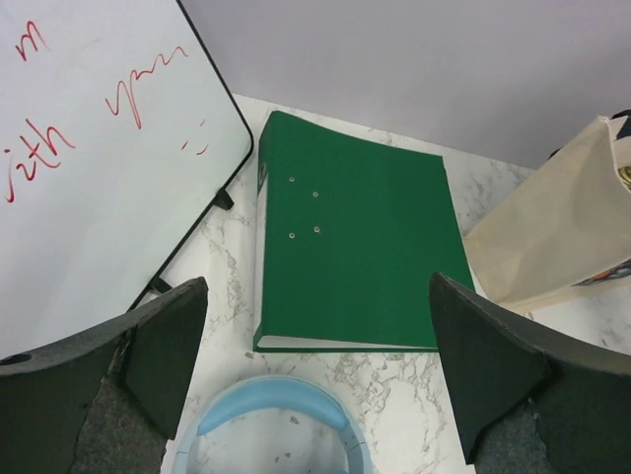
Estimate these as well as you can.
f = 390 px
### What is the projected distance from the fingertips to the canvas bag at (x=559, y=232) along the approach direction? In inches, please. Format: JSON
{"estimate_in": 8.4}

### What is the distance between the camera and the green binder at (x=358, y=226)? In inches, please. Format: JSON
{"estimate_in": 19.4}

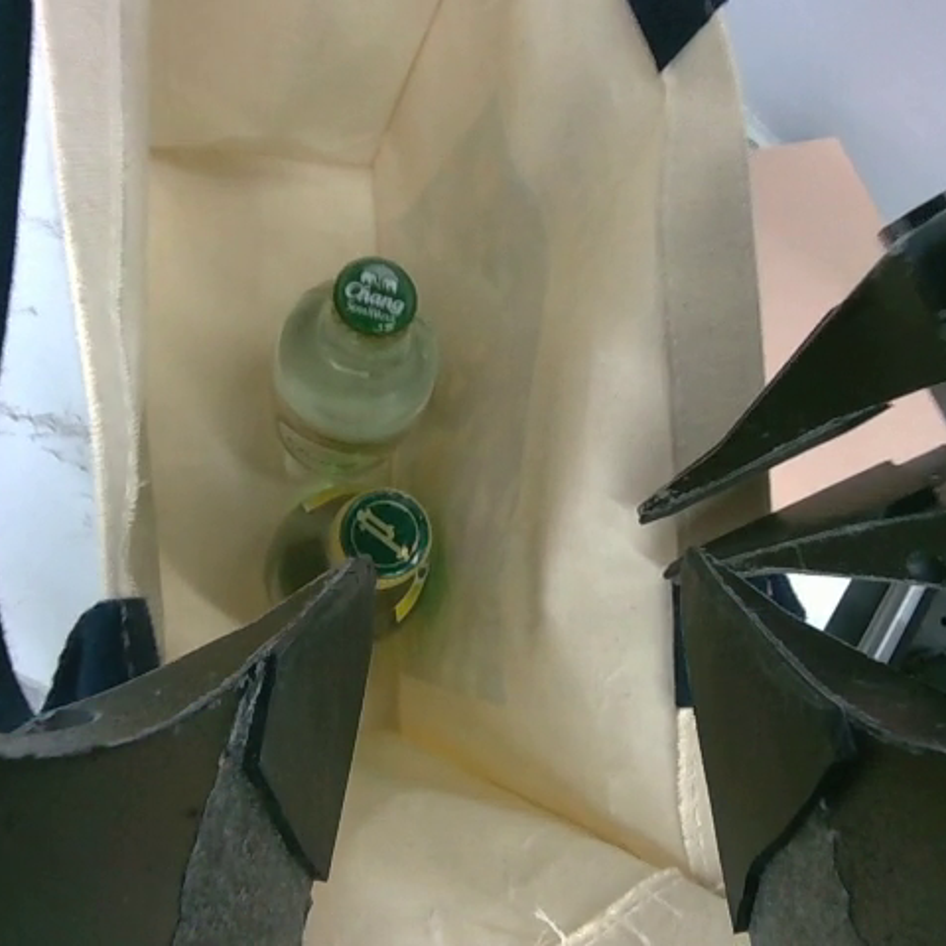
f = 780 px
### What is the projected distance from the fingertips to the green bottle at (x=357, y=355) along the approach direction? In inches, please. Format: JSON
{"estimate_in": 4.7}

### What is the distance between the camera and the canvas bag at (x=267, y=127)? In inches, please. Format: JSON
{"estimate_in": 14.5}

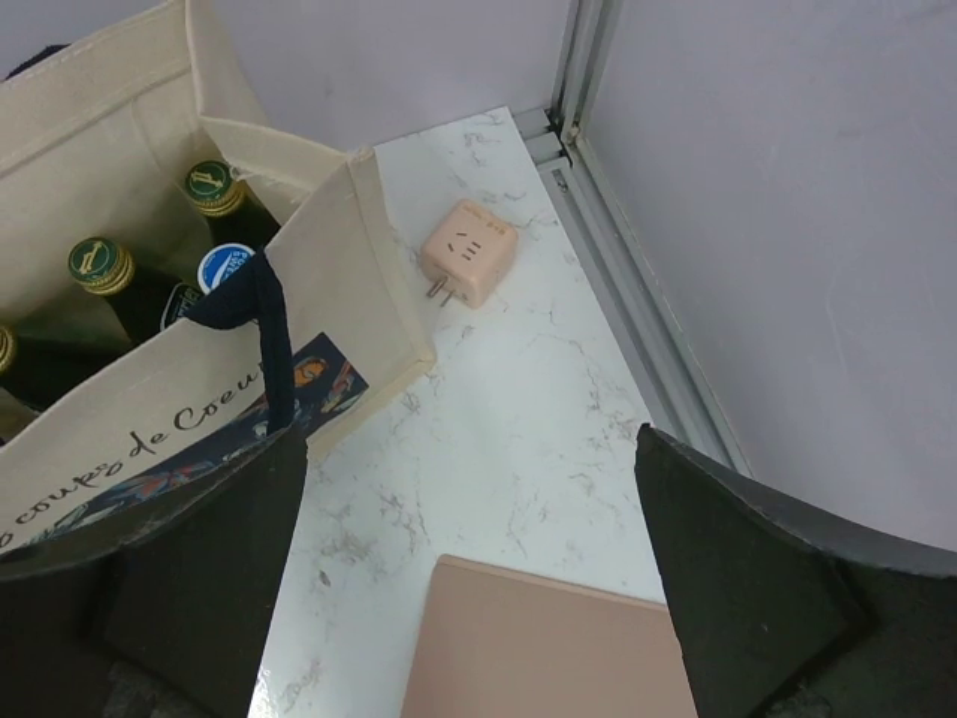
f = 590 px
### What is the projected distance from the fingertips to the cap at (x=100, y=265) along the approach direction? In inches, please. Format: JSON
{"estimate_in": 5.9}

### What is the distance between the camera and the canvas bag at (x=108, y=123)? In inches, please. Format: JSON
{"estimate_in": 10.7}

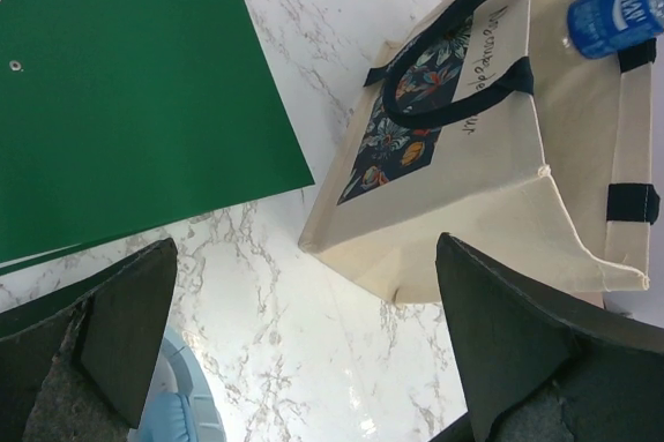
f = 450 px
### What is the projected distance from the fingertips to the canvas bag at (x=539, y=178) along the approach direction? In inches, please. Format: JSON
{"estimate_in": 3.7}

### What is the distance between the camera and the green binder at (x=109, y=109)? In inches, please. Format: JSON
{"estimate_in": 13.5}

